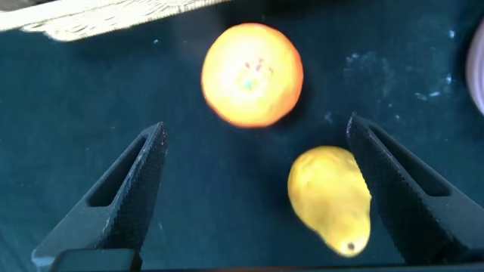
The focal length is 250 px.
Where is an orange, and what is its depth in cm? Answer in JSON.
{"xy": [252, 65], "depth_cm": 14.7}
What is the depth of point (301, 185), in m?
0.197
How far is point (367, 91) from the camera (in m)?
0.214
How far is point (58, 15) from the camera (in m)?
0.146
